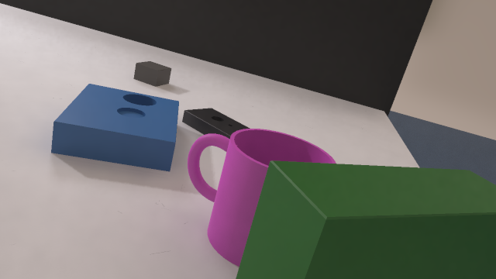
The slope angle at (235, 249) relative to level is 90°.
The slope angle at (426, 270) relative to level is 90°.
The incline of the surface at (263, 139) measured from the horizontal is 90°.
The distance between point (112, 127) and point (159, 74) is 11.3 inches.
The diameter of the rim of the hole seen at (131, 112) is 1.2 inches.
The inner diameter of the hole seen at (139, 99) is 1.5 inches.
